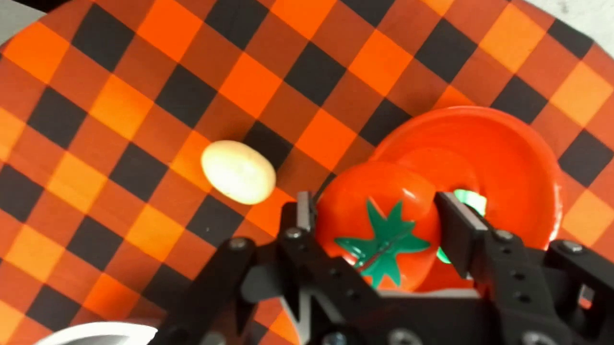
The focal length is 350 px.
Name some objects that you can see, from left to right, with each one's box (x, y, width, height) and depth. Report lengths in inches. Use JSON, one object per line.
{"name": "beige toy egg", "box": [201, 140, 75, 65], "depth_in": 10.8}
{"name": "green object", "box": [334, 200, 96, 88], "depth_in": 5.6}
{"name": "green object", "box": [437, 189, 50, 75], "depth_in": 12.1}

